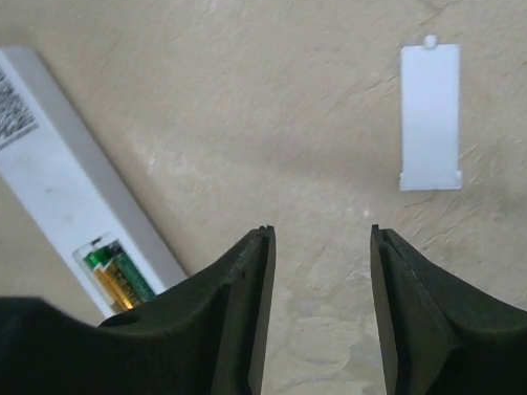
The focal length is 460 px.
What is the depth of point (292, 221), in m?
0.212
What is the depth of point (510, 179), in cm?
20.0
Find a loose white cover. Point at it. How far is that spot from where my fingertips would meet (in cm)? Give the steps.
Where the fingertips would meet: pixel (323, 230), depth ~ 14.8 cm
Loose white cover: pixel (431, 114), depth ~ 19.4 cm
Forward = object depth - fingertip depth = 19.4 - 14.8 = 4.6 cm
Right of the fingertips ~ 4.5 cm
Down from the fingertips ~ -4.1 cm
Distance = sqrt(forward**2 + right**2 + down**2) = sqrt(4.6**2 + 4.5**2 + (-4.1)**2) = 7.6 cm
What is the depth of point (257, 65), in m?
0.194
